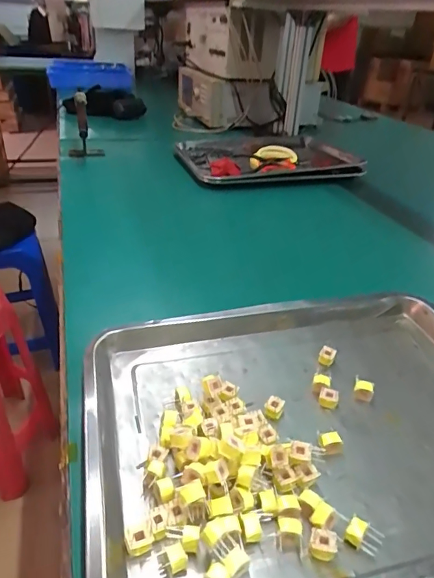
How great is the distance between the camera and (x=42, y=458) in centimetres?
116.4

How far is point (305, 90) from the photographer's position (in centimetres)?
115.0

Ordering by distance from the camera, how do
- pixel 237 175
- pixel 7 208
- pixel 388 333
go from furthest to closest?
pixel 7 208, pixel 237 175, pixel 388 333

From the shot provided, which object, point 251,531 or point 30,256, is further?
point 30,256

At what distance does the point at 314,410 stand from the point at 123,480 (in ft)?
0.58

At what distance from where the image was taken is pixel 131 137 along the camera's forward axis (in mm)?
1189

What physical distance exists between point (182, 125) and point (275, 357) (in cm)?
99.1

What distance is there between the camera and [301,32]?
989 millimetres

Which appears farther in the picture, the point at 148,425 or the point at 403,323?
the point at 403,323

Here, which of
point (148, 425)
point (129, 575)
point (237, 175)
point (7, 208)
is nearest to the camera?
point (129, 575)

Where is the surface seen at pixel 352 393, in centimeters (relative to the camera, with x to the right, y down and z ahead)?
(12.7, 9.8, 41.1)

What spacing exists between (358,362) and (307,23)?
83.8 centimetres

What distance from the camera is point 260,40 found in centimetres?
112.5

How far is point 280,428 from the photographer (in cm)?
38.0

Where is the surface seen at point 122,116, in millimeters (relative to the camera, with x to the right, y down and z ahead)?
(-286, -522, 1332)

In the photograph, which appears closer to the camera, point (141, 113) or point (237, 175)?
point (237, 175)

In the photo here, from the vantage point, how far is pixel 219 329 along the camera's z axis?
465mm

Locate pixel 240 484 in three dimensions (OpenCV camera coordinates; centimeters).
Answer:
(1.6, 13.7, 30.8)

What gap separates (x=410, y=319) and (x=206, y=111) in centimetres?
96.6

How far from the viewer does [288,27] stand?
1.05m

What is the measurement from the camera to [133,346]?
1.466 ft

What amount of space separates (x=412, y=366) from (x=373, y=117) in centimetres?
132.2

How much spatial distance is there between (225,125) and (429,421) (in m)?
1.03
